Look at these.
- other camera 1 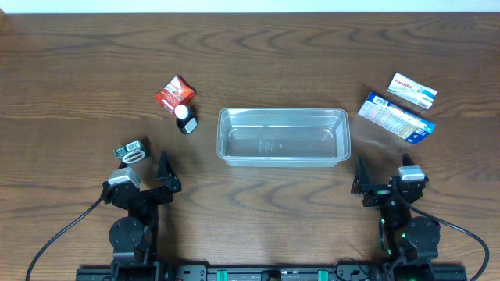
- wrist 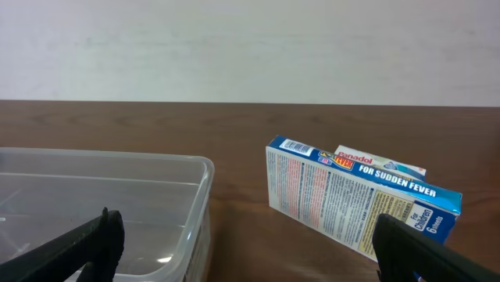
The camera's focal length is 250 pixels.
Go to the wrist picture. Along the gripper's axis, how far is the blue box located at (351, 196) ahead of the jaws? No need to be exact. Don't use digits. Twelve centimetres
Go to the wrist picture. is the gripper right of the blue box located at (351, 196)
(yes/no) No
